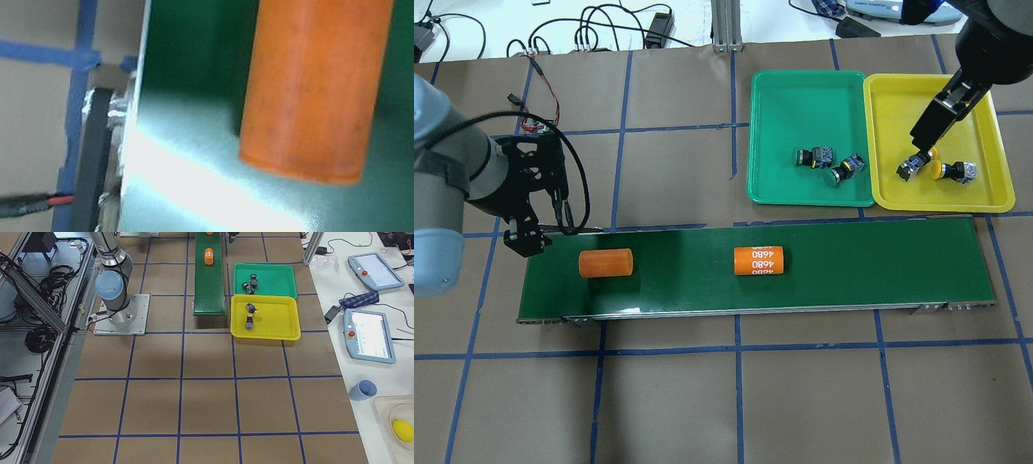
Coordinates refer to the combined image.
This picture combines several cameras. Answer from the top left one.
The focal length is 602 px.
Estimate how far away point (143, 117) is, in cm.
25.6
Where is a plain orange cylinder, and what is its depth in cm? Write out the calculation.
Location: (318, 62)
Edges: (252, 52), (381, 72)
Apparent span = sqrt((381 - 252)**2 + (72 - 52)**2) = 131 px
Real span ~ 4.8 cm
Distance = focal length * real span / apparent span = 602 * 4.8 / 131 = 22.1 cm
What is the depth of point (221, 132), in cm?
25.2
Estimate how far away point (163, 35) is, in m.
0.250
